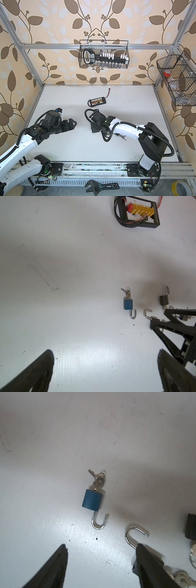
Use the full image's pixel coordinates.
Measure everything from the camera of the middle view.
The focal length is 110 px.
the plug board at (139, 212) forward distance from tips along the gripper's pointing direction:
301 mm
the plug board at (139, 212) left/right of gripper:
right
